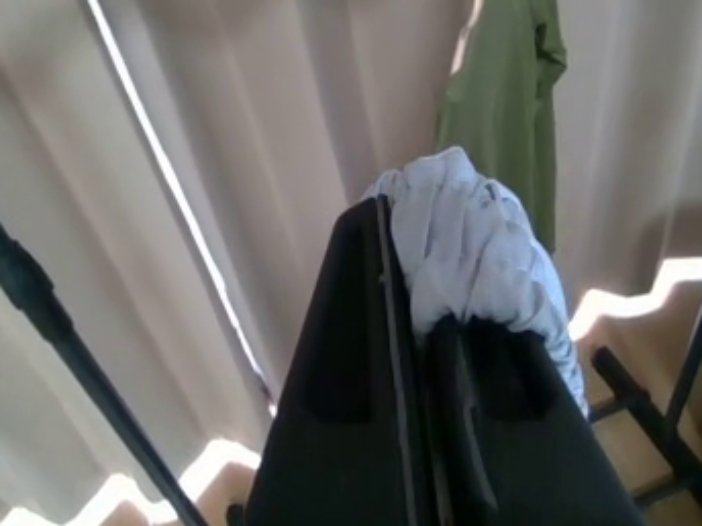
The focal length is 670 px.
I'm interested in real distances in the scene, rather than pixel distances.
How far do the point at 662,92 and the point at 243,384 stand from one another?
74.8cm

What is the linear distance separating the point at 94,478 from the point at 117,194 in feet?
2.117

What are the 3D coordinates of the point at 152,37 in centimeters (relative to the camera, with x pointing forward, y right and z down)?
(62.3, -18.8, -21.4)

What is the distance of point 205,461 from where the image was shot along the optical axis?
3.895ft

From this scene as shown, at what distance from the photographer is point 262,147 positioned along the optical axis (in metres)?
0.760

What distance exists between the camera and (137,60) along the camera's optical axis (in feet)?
2.094

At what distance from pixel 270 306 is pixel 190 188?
240 millimetres

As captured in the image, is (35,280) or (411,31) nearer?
(35,280)

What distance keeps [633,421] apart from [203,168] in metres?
0.882

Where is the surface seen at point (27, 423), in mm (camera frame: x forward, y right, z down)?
(996, -485, 240)

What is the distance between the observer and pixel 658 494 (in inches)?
42.97

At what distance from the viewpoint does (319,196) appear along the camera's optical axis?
2.791 feet

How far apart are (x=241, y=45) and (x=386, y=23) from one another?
17.2 cm

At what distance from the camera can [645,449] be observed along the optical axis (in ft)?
3.758

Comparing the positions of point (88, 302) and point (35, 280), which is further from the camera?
point (88, 302)

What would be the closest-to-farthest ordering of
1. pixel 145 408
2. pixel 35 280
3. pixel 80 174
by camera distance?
pixel 35 280 → pixel 80 174 → pixel 145 408

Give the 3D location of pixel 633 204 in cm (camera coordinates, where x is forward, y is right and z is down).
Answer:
(106.4, 45.5, -9.5)

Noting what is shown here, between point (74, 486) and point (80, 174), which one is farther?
point (74, 486)

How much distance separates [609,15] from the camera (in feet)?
2.535

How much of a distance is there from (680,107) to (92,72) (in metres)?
0.784

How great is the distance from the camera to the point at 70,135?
0.661 m

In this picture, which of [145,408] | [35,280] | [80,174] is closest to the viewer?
[35,280]

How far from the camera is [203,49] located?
0.646 m
